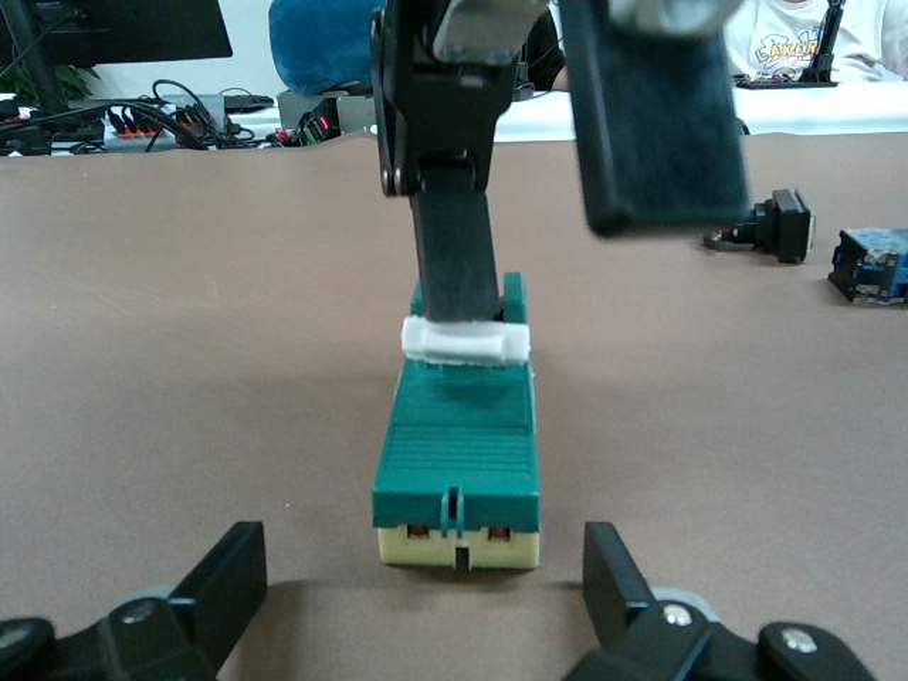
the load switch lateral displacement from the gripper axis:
1.1cm right
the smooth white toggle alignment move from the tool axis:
1.3cm right / 6.3cm up
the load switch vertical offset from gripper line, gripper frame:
3.3cm up
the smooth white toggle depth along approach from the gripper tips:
1.5cm
